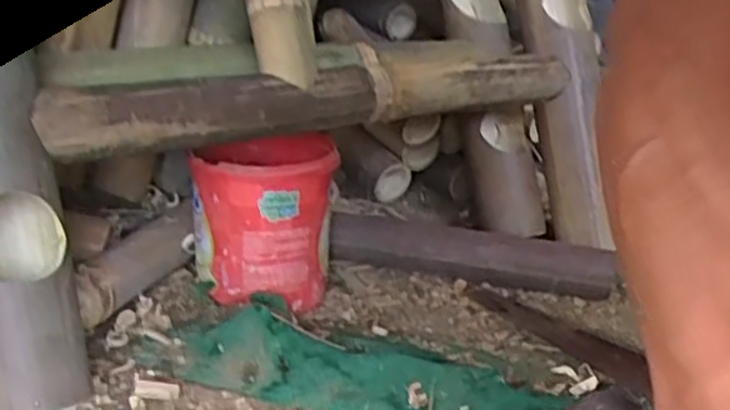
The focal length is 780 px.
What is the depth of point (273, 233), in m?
0.70
